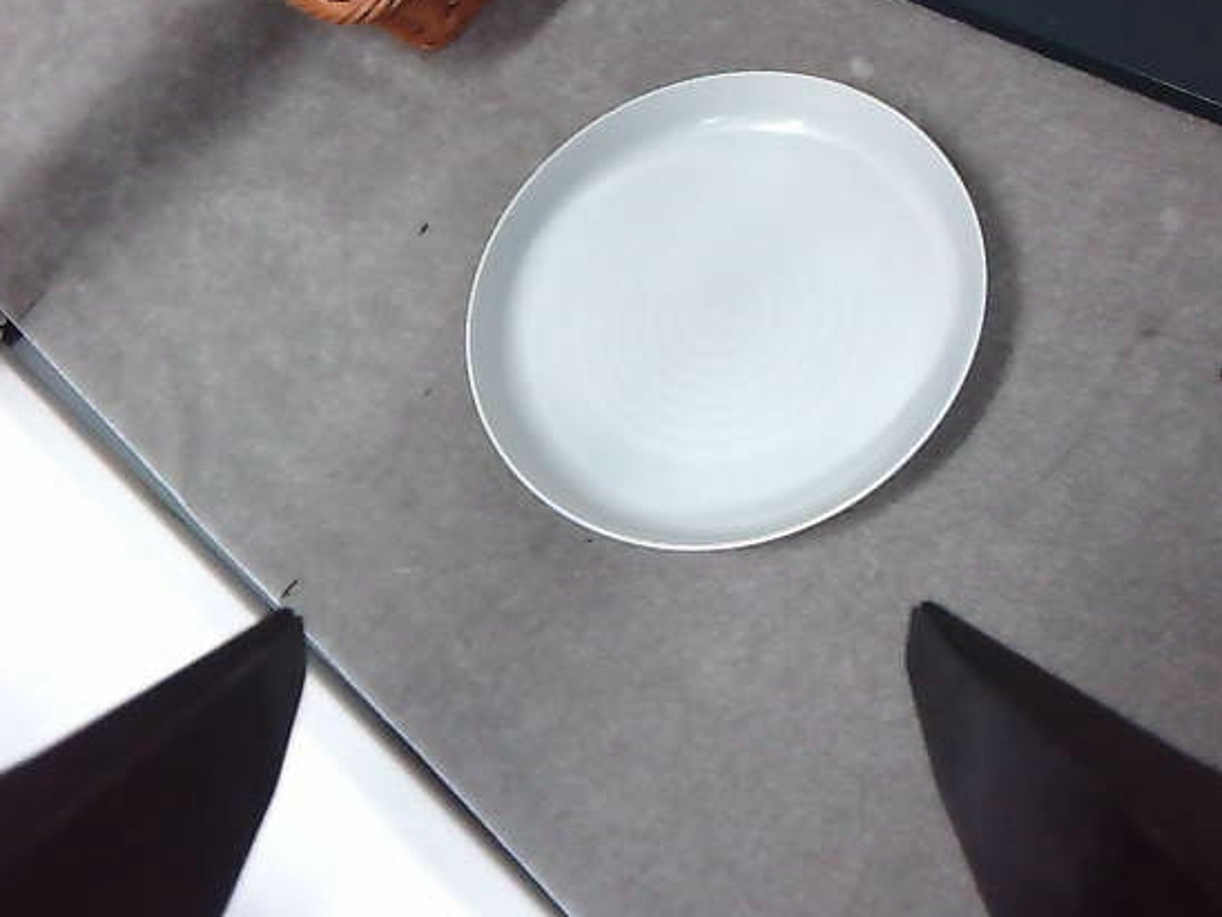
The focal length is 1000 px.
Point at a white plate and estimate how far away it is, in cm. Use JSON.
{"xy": [730, 293], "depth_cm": 36.7}
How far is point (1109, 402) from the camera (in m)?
0.31
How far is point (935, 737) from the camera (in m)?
0.11
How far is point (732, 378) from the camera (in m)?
0.35
